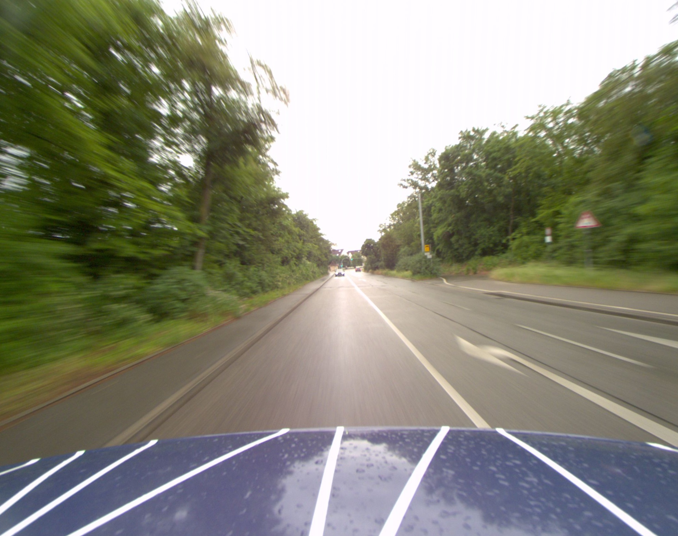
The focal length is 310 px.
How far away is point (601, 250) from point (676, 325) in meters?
9.22

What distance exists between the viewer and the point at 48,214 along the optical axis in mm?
8037

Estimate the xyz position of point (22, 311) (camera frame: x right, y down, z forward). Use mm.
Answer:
(-5005, 685, 4957)

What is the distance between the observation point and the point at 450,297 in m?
15.0

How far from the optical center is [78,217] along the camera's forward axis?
324 inches

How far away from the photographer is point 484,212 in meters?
38.5

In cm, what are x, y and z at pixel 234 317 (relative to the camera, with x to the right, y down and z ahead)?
(-328, 157, 981)

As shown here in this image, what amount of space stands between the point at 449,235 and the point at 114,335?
3879cm

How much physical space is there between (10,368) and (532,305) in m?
13.7

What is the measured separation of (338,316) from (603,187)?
15876mm

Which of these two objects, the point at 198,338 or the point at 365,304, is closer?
the point at 198,338

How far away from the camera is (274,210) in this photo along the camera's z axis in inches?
800

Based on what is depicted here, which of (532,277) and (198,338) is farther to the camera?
(532,277)

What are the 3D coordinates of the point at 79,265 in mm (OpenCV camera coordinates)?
(-7815, -64, 9431)

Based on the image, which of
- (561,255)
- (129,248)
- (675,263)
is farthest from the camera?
(561,255)

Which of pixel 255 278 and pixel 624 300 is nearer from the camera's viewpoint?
pixel 624 300

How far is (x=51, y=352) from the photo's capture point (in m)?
5.18

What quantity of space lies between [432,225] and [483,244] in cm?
1236

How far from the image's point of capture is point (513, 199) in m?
34.4

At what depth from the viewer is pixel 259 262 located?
1819 cm

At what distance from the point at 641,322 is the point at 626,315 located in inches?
31.4

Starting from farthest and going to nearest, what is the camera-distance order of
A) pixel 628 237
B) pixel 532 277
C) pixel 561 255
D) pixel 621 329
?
pixel 561 255
pixel 532 277
pixel 628 237
pixel 621 329

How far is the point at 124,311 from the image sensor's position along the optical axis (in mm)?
7910
